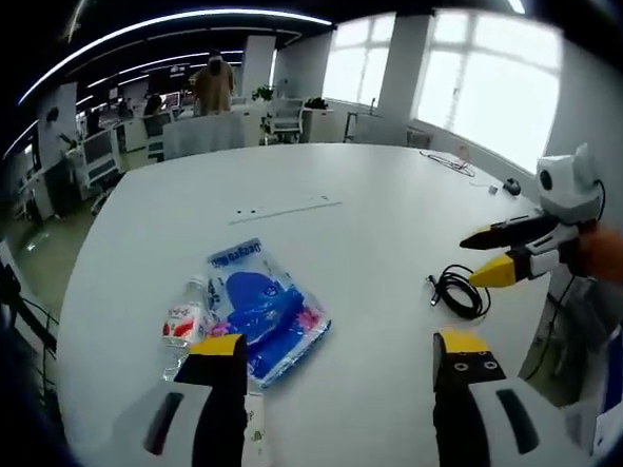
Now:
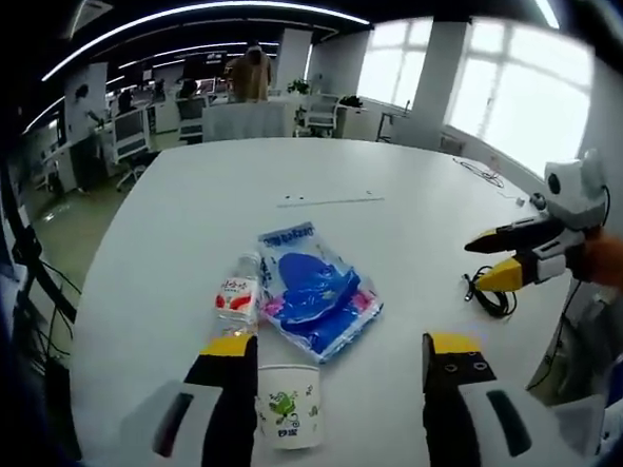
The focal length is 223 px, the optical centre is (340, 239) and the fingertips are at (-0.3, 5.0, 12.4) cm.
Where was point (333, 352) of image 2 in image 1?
[276, 376]
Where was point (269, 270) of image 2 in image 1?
[217, 292]
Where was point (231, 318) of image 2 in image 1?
[177, 345]
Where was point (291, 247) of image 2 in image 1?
[238, 266]
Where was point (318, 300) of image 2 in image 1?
[262, 322]
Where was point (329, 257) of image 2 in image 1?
[276, 274]
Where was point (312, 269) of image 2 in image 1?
[258, 288]
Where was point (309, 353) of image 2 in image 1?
[250, 378]
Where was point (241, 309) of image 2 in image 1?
[184, 336]
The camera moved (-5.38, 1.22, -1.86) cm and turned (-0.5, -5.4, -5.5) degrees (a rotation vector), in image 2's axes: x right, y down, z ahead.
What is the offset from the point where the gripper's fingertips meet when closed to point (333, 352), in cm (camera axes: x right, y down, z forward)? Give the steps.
In image 1: (276, 376)
Lens distortion: too large to triangulate
Depth ≈ 22.0 cm
Right of the camera ≈ -0.7 cm
Down from the camera ≈ 12.3 cm
From the fingertips = (right, down, depth) - fingertips = (-0.7, 12.3, 22.0) - (-0.3, 5.0, 12.4) = (-0.4, 7.3, 9.6) cm
Would closing now pinch that exact spot? no
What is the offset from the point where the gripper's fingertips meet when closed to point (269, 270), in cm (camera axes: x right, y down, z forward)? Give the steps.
In image 1: (217, 292)
Lens distortion: too large to triangulate
Depth ≈ 32.7 cm
Right of the camera ≈ -10.9 cm
Down from the camera ≈ 4.7 cm
From the fingertips = (right, down, depth) - fingertips = (-10.9, 4.7, 32.7) - (-0.3, 5.0, 12.4) = (-10.6, -0.3, 20.3) cm
Would closing now pinch that exact spot? no
